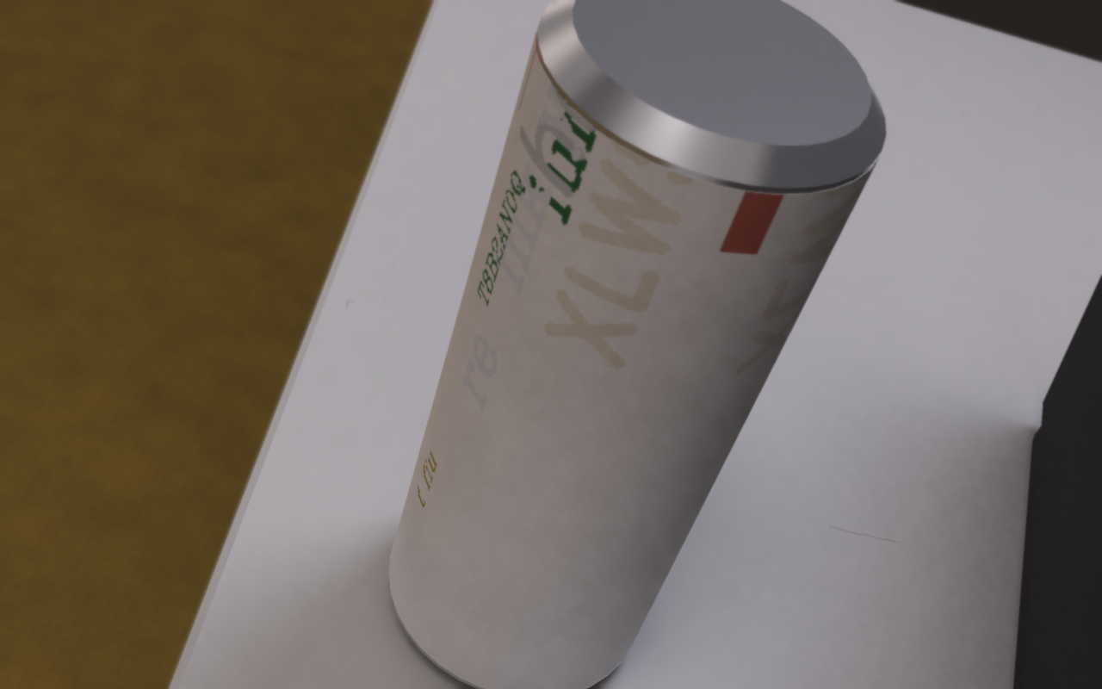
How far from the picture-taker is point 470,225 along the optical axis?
0.371 m

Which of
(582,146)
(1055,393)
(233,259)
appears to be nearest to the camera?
(582,146)

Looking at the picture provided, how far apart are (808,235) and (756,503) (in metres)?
0.142

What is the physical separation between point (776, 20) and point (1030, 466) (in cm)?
19.0

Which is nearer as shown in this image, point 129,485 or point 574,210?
point 574,210

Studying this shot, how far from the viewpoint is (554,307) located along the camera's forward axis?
0.660ft

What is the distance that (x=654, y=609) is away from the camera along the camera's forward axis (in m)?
0.292

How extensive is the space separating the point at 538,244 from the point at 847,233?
0.770ft

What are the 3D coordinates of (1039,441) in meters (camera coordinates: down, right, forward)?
(0.025, 0.127, 0.355)

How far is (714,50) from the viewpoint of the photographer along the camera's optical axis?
19.5 centimetres

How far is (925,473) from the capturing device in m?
0.345

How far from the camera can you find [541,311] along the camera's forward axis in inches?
8.00

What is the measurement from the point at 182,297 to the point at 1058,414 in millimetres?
1297

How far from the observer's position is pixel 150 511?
4.270 ft

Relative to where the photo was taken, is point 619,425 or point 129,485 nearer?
point 619,425

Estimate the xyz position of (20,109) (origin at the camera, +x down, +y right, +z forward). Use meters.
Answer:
(-0.289, -0.654, 1.681)

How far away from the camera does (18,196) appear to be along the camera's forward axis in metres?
1.568
